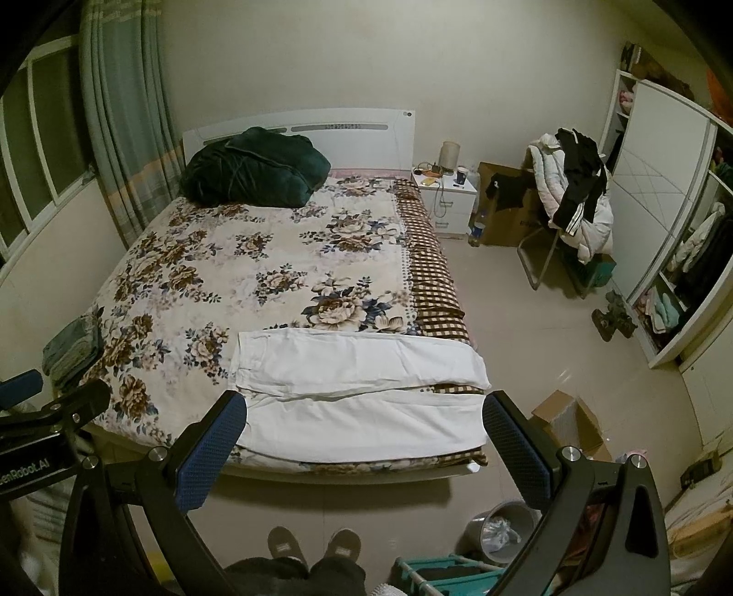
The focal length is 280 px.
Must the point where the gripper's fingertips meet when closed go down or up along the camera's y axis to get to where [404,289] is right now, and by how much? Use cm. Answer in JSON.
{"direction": "up", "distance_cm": 11.5}

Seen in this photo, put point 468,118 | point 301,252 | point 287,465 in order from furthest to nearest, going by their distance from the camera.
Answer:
point 468,118, point 301,252, point 287,465

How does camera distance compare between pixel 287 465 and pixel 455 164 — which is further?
pixel 455 164

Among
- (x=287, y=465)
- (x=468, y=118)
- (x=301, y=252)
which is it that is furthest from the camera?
(x=468, y=118)

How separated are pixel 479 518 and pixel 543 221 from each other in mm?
1816

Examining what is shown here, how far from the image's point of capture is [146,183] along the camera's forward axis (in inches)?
52.75

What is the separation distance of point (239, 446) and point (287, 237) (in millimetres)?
887

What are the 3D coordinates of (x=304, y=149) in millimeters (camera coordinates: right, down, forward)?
(-355, -988, 1473)

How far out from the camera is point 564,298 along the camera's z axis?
163.8 centimetres

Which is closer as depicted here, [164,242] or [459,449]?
[459,449]

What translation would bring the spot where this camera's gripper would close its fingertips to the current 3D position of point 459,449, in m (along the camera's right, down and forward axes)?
(0.256, 0.327, 0.519)

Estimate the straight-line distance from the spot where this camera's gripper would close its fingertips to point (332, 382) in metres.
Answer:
0.656

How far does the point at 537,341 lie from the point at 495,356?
34.1 centimetres

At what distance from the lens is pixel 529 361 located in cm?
132.9

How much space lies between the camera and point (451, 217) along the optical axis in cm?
183.6

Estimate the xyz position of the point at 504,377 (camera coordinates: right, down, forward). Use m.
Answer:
(0.723, 0.334, 1.274)

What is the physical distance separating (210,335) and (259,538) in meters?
0.805

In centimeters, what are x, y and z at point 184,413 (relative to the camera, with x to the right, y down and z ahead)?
(-54.5, 31.0, 68.7)

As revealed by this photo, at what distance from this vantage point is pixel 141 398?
68.6 cm

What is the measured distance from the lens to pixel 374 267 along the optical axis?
1.065 m

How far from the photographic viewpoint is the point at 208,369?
0.768 meters

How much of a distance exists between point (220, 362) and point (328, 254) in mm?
599

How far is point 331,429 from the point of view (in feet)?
2.267

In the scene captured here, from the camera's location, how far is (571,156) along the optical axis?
114.6 centimetres

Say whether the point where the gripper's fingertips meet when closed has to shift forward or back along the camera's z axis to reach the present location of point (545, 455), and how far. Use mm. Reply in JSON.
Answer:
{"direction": "back", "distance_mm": 58}

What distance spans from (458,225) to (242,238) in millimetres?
1473

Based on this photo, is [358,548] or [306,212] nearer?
[358,548]
